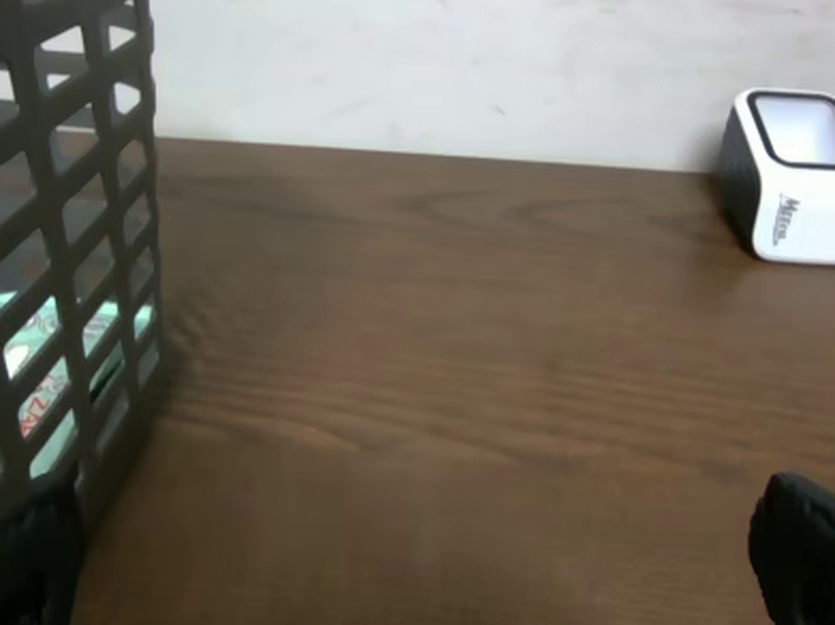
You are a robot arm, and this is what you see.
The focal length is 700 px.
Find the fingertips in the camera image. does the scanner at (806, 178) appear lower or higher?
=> Higher.
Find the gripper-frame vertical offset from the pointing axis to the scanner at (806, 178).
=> 7.3 centimeters down.
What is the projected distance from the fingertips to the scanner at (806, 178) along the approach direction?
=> 36.0 centimeters.
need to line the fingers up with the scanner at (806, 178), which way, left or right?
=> Right.
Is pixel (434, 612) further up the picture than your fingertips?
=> No.
